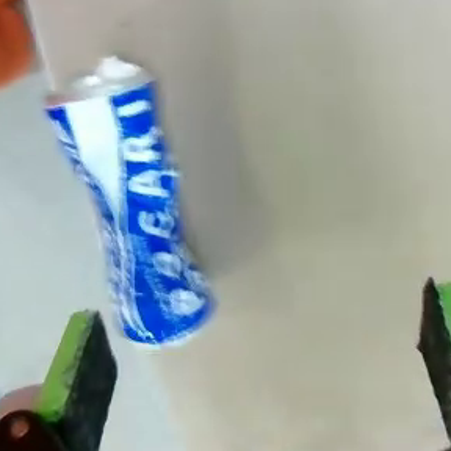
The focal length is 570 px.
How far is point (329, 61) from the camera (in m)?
0.259
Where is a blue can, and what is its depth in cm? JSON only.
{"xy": [127, 216], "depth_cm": 25.0}
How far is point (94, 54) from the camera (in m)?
0.271
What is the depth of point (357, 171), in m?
0.275
